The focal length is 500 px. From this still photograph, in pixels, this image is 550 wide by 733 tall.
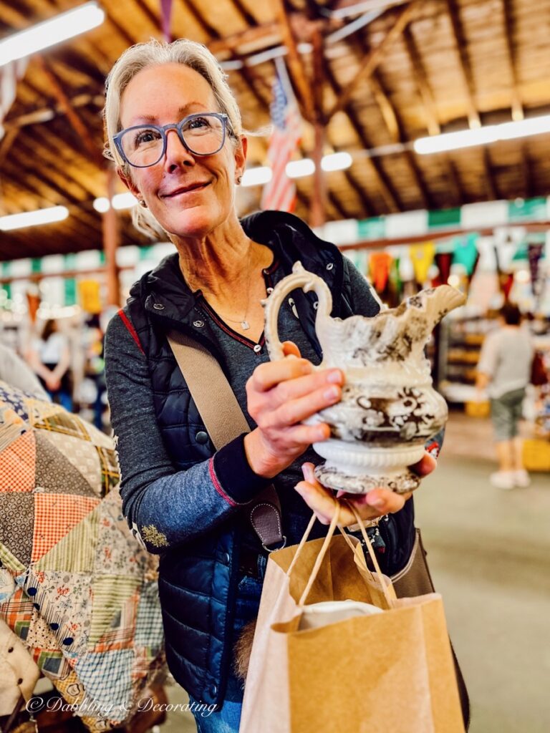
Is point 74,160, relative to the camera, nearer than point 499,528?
No

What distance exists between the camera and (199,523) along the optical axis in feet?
2.66

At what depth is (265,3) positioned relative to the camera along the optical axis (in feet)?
19.3

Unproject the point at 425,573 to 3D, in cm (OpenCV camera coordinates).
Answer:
(30, 42, 100)

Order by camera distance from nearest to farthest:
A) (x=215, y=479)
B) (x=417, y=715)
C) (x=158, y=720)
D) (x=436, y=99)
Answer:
(x=417, y=715) < (x=215, y=479) < (x=158, y=720) < (x=436, y=99)

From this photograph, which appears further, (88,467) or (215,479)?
(88,467)

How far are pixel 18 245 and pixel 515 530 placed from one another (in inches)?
613

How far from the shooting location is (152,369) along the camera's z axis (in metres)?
0.95

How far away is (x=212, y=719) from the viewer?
965mm

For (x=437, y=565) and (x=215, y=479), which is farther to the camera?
(x=437, y=565)

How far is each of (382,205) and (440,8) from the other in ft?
16.9

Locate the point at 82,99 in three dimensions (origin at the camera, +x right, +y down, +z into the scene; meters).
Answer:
(-3.02, -4.21, 7.81)

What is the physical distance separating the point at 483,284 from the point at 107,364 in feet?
38.4

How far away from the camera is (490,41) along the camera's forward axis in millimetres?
6488

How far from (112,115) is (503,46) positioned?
7487mm

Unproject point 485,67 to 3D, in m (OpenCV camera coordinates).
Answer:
(3.00, -4.26, 7.07)

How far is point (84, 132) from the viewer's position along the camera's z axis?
7562mm

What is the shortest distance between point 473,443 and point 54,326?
5776 mm

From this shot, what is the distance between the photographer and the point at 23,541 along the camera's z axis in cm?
103

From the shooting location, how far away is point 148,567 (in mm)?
1224

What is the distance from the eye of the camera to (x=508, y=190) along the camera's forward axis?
9945mm

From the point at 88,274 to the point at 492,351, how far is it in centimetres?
663

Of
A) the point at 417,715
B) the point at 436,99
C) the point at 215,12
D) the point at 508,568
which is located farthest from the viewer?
the point at 436,99
